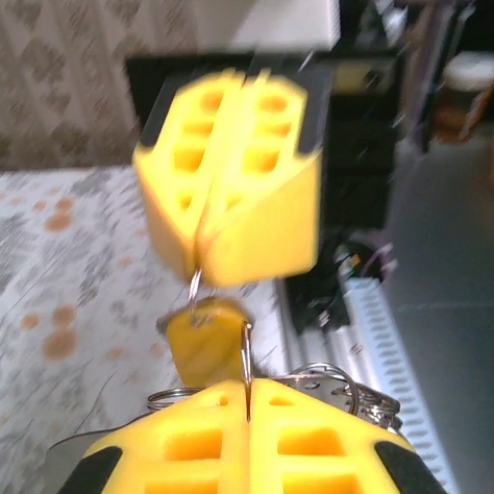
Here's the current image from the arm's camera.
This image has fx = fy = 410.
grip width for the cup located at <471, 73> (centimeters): 8.7
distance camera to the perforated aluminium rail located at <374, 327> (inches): 18.7
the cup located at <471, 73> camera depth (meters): 0.653
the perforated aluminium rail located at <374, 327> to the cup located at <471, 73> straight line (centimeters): 47.2
